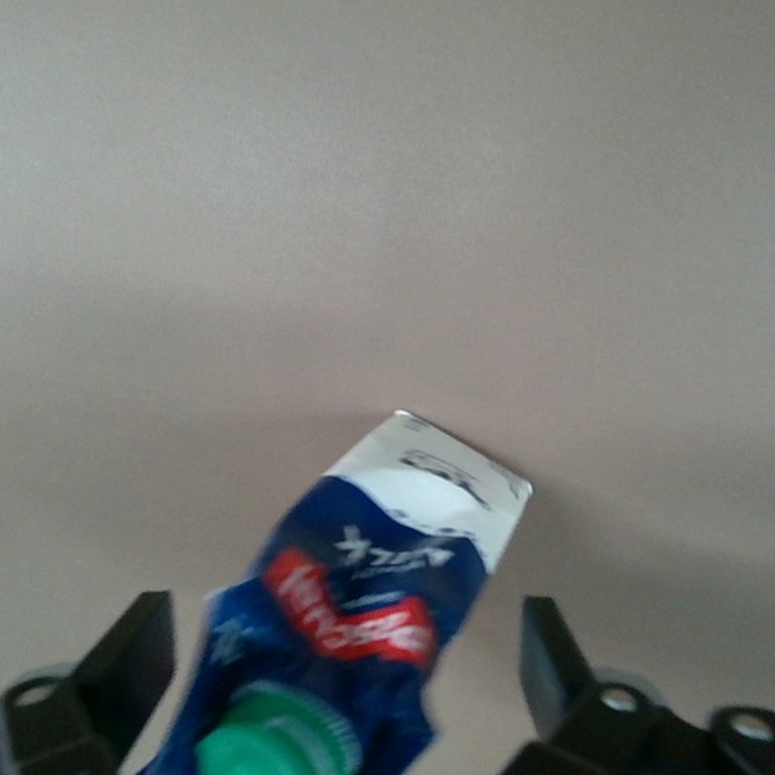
Shift needed to aim at the green cap, excluding any forward motion, in centimetres?
1.2 cm to the left; 0.4 cm down
